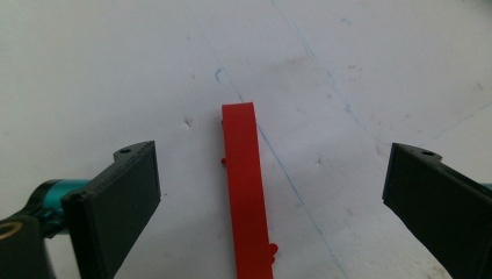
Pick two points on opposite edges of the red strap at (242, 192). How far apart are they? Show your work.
Real size ≈ 1.6 cm
Edge pixels: (229, 194), (262, 190)
Apparent size = √((262 − 229)² + (194 − 190)²) = 33 px
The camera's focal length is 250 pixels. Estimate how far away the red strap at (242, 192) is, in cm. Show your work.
Depth = focal length × real size / apparent size = 250 × 1.6 / 33 = 12.1 cm
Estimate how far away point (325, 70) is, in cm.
15.5
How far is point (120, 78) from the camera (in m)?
0.141
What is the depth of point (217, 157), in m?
0.133
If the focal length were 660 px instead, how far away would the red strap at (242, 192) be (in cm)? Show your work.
Depth = focal length × real size / apparent size = 660 × 1.6 / 33 = 32.0 cm
